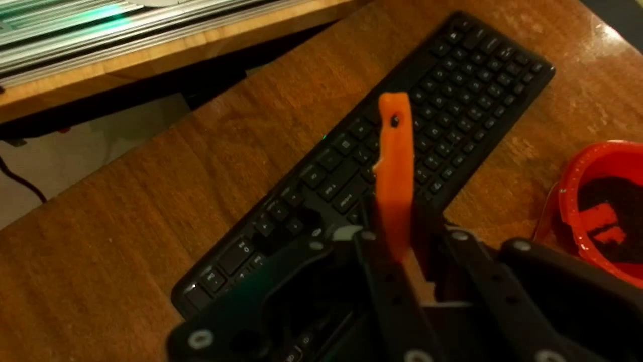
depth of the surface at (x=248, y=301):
94 mm
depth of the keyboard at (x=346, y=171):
367 mm
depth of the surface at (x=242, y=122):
396 mm
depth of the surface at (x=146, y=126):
1186 mm
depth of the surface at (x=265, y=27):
456 mm
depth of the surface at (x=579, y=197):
390 mm
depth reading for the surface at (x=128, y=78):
446 mm
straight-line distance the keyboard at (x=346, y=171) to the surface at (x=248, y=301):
279 mm
